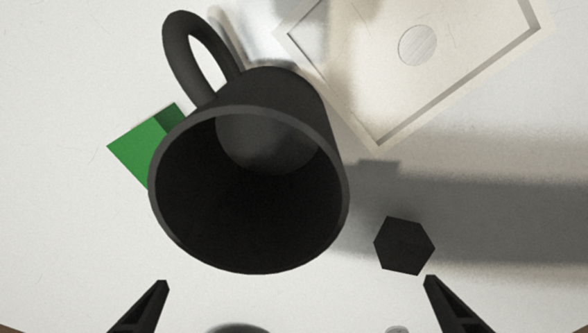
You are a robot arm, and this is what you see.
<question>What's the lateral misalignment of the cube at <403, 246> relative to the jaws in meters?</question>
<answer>Right 0.082 m</answer>
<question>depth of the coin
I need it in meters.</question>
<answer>Around 0.171 m</answer>
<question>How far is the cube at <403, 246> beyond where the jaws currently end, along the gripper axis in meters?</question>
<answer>Around 0.082 m</answer>
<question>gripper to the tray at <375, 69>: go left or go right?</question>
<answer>Right</answer>
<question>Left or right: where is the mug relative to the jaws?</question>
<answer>Left</answer>
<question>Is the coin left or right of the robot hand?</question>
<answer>Right</answer>
